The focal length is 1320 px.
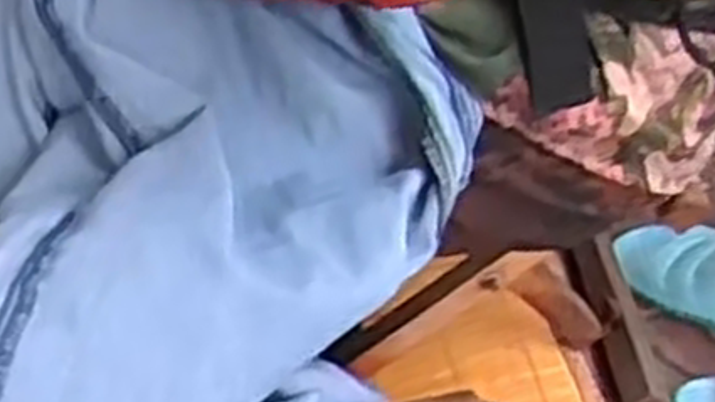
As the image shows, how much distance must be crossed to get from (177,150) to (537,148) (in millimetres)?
203

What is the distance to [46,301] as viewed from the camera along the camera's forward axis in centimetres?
53.8

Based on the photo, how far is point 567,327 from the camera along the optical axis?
3.372 feet

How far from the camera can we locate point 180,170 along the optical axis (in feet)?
1.96

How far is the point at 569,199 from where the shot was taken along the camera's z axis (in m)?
0.74

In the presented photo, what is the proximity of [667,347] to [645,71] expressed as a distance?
40.0 cm

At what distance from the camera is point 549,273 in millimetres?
1034

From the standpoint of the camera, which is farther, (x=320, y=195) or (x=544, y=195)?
(x=544, y=195)

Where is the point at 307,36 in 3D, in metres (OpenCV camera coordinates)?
(-0.026, -0.085, 0.686)

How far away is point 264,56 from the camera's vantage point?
0.69 meters

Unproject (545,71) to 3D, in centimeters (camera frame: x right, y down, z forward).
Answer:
(9.9, -6.8, 68.7)

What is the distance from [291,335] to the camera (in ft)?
1.89

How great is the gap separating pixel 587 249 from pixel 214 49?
483 millimetres

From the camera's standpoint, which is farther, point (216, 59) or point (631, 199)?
point (631, 199)

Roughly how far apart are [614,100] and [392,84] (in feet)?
0.39

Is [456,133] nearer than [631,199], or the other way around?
[456,133]

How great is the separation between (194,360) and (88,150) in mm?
181

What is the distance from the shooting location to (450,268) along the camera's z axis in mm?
937

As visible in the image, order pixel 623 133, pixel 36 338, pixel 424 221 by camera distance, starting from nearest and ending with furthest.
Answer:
1. pixel 36 338
2. pixel 424 221
3. pixel 623 133

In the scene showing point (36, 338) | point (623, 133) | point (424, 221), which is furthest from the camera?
point (623, 133)

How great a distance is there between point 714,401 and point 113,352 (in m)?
0.60

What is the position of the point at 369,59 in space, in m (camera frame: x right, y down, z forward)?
(0.006, -0.072, 0.676)

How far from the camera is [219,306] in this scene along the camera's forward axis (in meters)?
0.55
